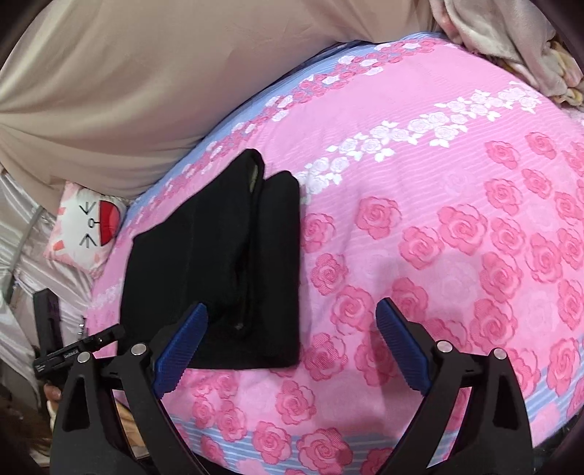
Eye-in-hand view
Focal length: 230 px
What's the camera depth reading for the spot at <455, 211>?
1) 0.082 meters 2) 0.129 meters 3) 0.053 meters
2
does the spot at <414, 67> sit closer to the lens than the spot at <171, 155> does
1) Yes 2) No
1
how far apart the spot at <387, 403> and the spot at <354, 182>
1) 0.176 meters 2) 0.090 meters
1
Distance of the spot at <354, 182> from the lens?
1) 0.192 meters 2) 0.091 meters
1
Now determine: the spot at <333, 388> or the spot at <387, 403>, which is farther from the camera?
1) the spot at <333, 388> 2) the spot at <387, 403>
1
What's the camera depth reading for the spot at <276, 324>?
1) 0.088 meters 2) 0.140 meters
2
